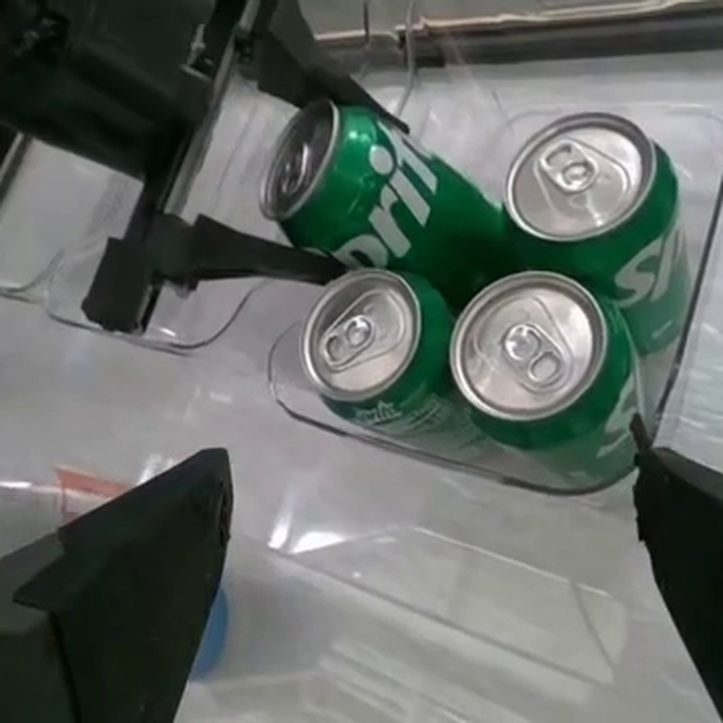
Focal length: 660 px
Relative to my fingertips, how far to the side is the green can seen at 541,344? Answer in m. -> right: 0.044 metres
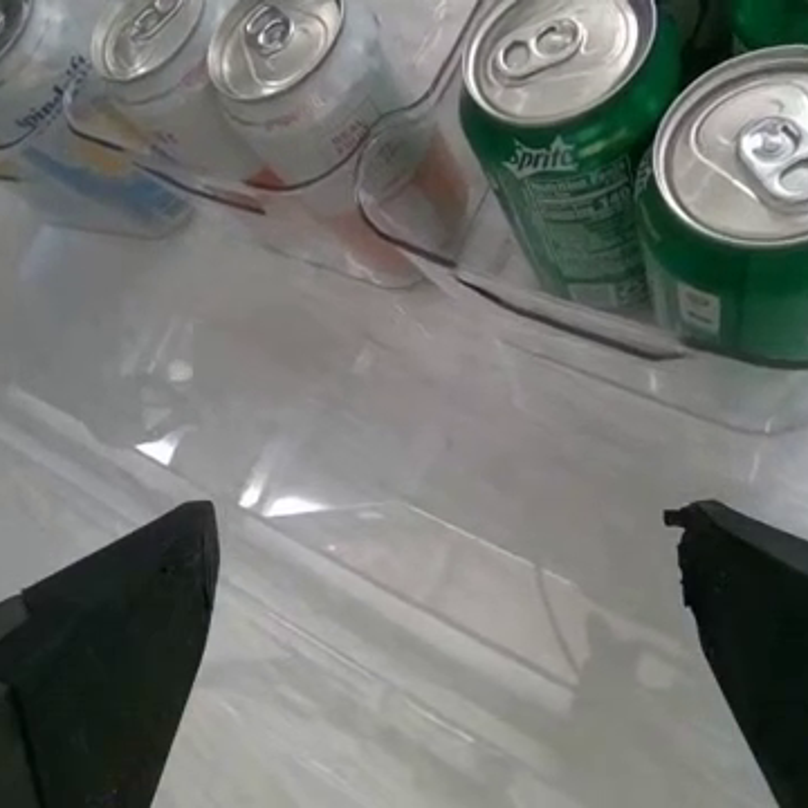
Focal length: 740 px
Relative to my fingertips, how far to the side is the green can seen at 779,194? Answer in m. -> right: 0.081 metres
